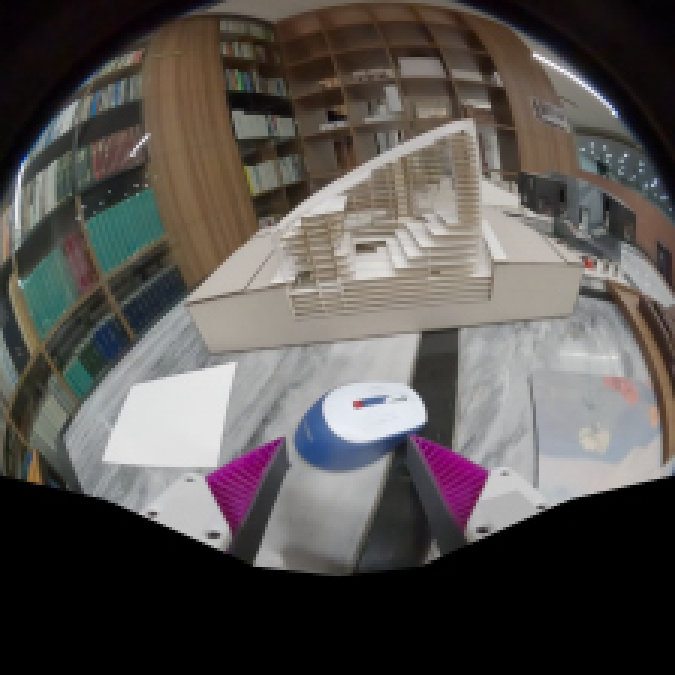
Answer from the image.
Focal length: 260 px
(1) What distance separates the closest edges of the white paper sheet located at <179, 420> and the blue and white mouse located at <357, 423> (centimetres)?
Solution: 8.6 centimetres
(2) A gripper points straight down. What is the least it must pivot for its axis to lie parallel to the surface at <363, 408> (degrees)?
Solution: 85 degrees
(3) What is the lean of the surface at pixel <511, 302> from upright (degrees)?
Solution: 0 degrees
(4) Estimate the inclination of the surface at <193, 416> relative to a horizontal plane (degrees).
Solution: 0 degrees
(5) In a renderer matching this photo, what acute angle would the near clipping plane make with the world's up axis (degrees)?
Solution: 36 degrees
